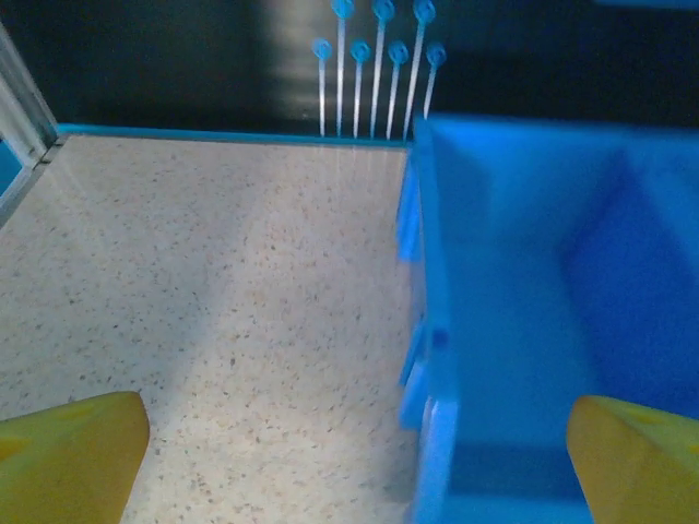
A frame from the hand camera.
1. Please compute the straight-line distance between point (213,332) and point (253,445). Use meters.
Roughly 0.088 m
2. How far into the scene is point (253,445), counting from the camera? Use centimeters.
Roughly 26.3 cm
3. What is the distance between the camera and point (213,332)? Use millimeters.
Roughly 309 mm
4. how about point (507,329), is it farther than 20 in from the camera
No
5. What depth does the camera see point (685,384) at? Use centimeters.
Roughly 21.7 cm
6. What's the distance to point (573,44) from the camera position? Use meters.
Roughly 0.399 m
